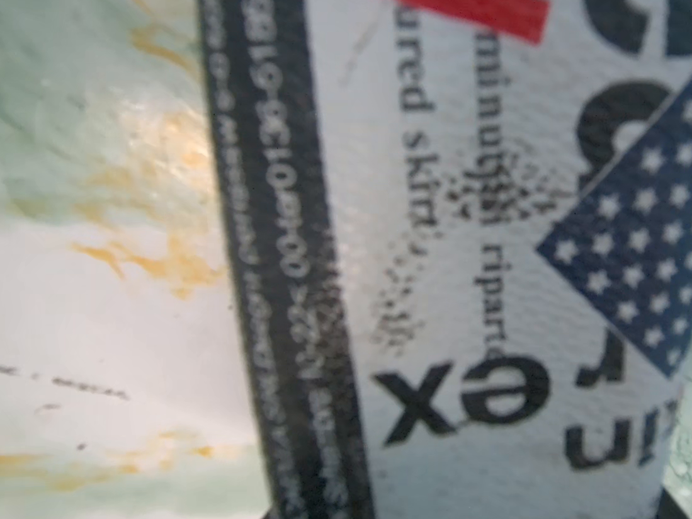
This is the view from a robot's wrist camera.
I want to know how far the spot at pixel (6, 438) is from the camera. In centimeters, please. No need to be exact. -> 11
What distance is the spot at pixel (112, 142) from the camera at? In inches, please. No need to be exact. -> 3
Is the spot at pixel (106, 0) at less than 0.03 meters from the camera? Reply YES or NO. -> NO
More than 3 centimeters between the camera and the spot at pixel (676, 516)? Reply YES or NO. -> YES
